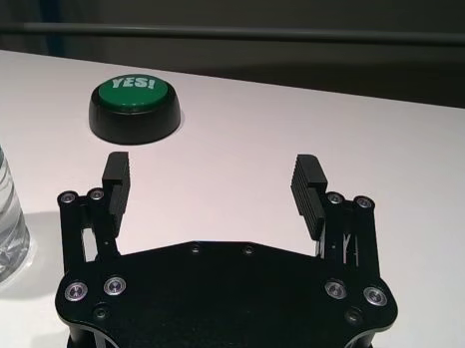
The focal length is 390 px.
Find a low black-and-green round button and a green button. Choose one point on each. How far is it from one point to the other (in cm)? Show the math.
Low black-and-green round button: at (134, 111), depth ≈ 34.0 cm
Green button: at (127, 92), depth ≈ 35.7 cm
Offset across the image ≈ 1.9 cm
Depth offset = 35.7 - 34.0 = 1.7 cm
Distance = sqrt(offset across the image^2 + depth offset^2) = sqrt(1.9^2 + 1.7^2) = 2.5 cm
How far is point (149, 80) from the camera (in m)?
0.38
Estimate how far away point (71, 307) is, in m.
0.10
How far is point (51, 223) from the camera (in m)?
0.27
